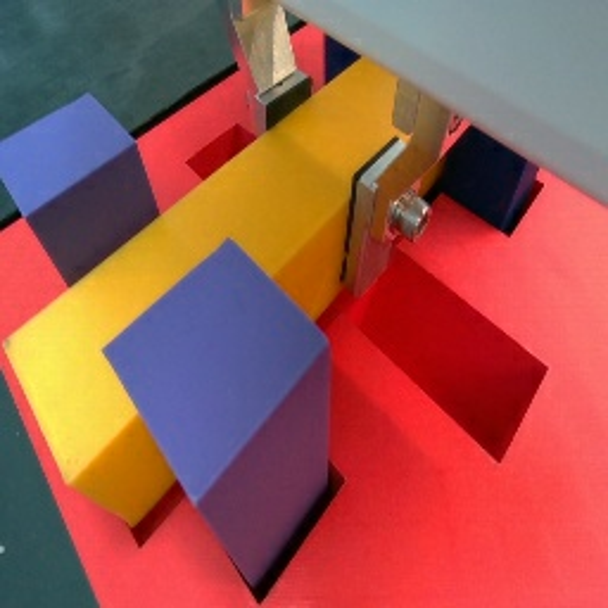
* **camera range gap the point at 407,176 over the point at 269,511:** 1 in
* **the point at 312,464 distance from the point at 438,200:** 4 in
* **nearer item, the point at 350,450 vs the point at 312,464:** The point at 312,464
